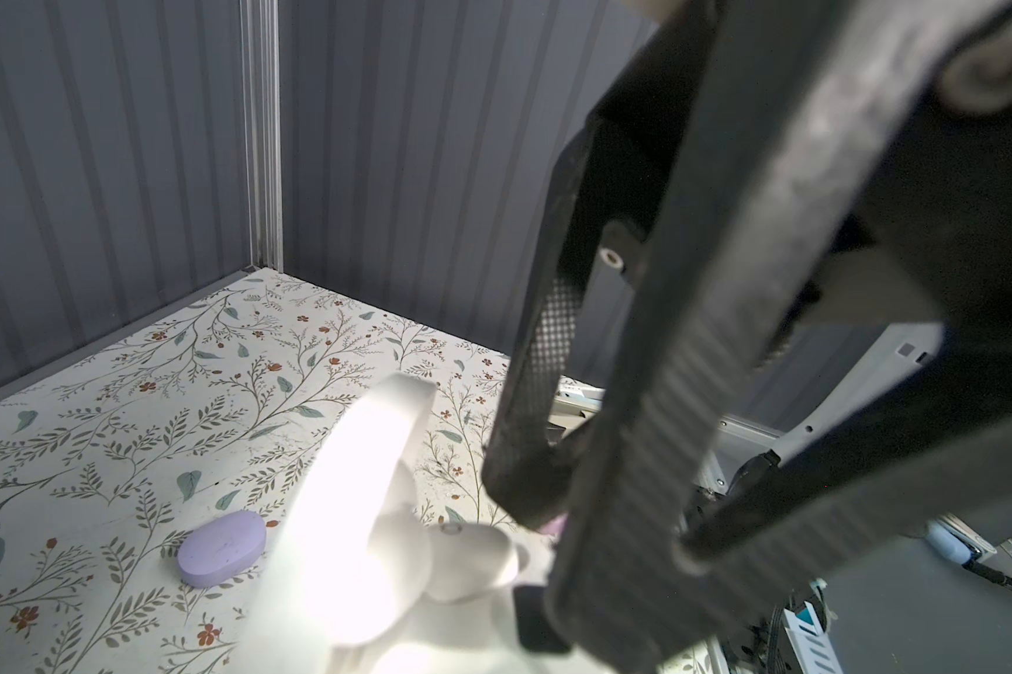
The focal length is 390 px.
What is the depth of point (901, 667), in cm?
39.6
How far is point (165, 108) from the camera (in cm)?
48.5
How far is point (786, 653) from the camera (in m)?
0.367
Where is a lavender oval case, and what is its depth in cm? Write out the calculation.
Position in the image: (218, 551)
Edge pixels: (208, 522), (235, 574)
Size in pixels = √((235 - 208)² + (574 - 522)²) = 59 px
True size ≈ 4.4 cm
Distance = focal length × true size / size in pixels = 390 × 4.4 / 59 = 29.1 cm
